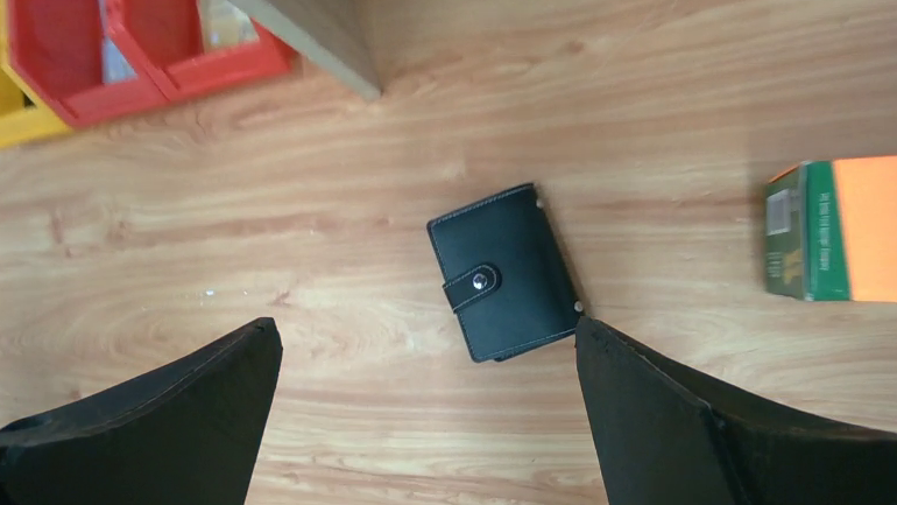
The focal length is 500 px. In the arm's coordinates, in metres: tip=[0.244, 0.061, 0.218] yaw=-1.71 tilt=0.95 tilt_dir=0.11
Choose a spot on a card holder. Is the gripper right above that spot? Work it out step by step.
Card holder: pixel (513, 299)
Spot straight below the gripper: (516, 301)
Offset right in the image ≈ -0.002 m
Offset up in the image ≈ 0.002 m
Image right, in the arm's axes = (cos(yaw), sin(yaw)) = (cos(-1.71), sin(-1.71)) = (-0.139, -0.990)
Image up, in the arm's axes = (-sin(yaw), cos(yaw)) = (0.990, -0.139)
Move = offset right × image right + offset up × image up = -0.002 × (-0.139, -0.990) + 0.002 × (0.990, -0.139) = (0.002, 0.002) m
Target = tip + move = (0.244, 0.061) + (0.002, 0.002) = (0.246, 0.063) m
Distance to move = √(0.002² + 0.002²) = 0.003 m
Lined up (within 0.02 m)? 0.003 < 0.02, so yes
